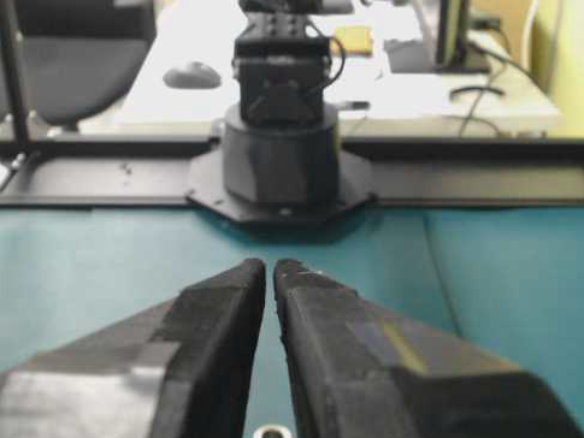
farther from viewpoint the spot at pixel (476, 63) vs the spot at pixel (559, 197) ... spot at pixel (476, 63)
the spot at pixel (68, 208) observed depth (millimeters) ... 767
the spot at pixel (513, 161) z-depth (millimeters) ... 873
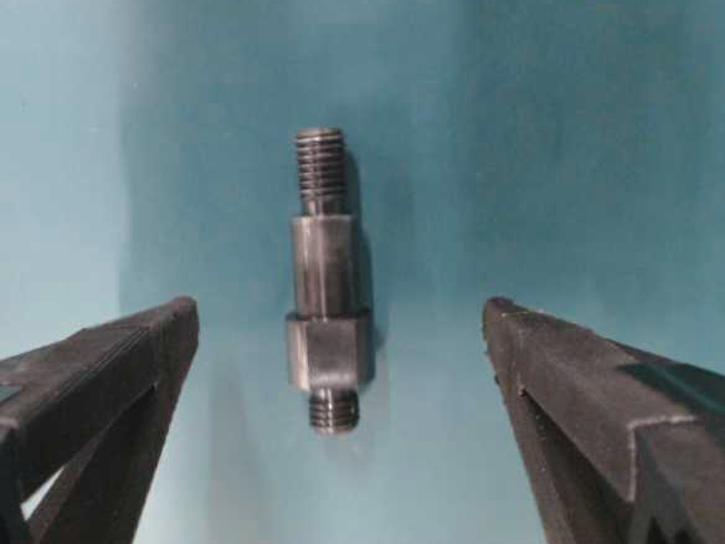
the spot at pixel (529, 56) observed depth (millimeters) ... 174
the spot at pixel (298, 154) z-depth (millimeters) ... 167
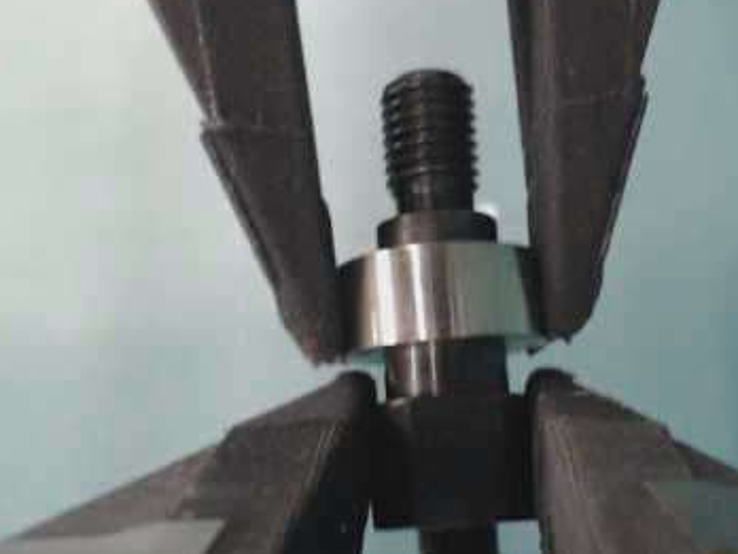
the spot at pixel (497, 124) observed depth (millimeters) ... 346
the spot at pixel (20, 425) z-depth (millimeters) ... 322
